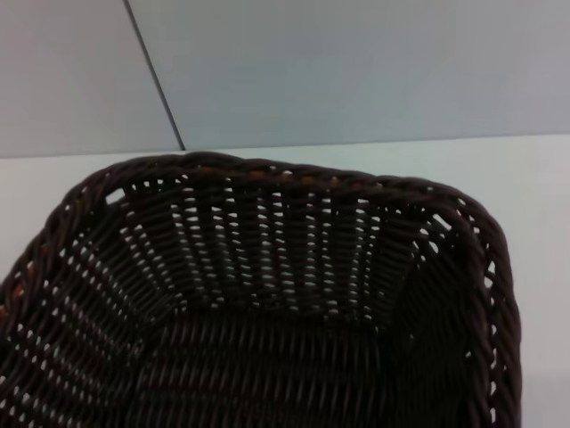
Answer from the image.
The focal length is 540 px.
Input: Would you say the spot at (302, 101) or the spot at (222, 399) is farther from the camera?
Output: spot at (302, 101)
Input: Measure the spot at (315, 357) to the spot at (351, 156), straight line. [millimetres] Leave out the unit.
Output: 189
Input: Depth reading at the spot at (351, 156)? [millimetres] Leave out the unit.
Output: 436
